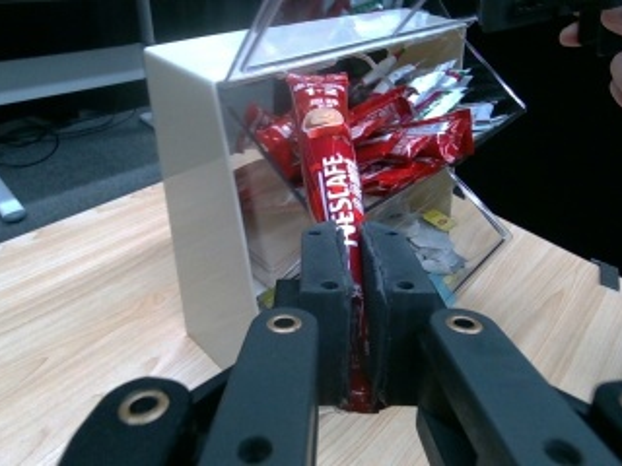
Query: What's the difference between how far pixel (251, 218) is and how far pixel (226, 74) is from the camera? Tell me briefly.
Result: That's about 47 millimeters.
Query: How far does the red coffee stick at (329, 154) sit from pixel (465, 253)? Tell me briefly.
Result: Looks like 324 millimeters.
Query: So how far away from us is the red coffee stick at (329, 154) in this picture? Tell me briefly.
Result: About 140 millimeters from the camera.
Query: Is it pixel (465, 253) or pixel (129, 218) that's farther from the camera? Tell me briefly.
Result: It would be pixel (129, 218).
